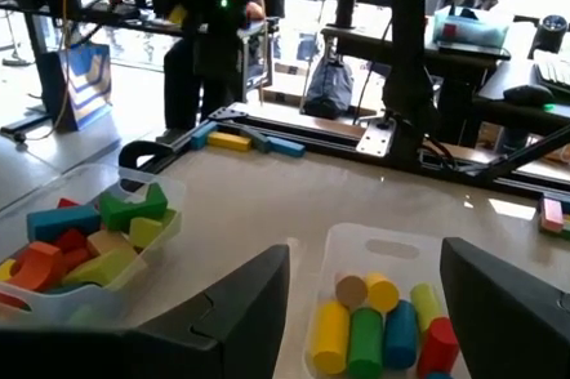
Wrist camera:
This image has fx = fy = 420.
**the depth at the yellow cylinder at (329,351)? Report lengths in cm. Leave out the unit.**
35.4

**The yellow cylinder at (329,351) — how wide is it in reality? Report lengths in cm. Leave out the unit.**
3.0

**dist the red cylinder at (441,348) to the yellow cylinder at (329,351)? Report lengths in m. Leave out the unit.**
0.092

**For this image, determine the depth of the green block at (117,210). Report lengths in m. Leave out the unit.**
0.414

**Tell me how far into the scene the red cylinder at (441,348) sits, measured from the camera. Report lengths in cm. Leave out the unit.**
33.8

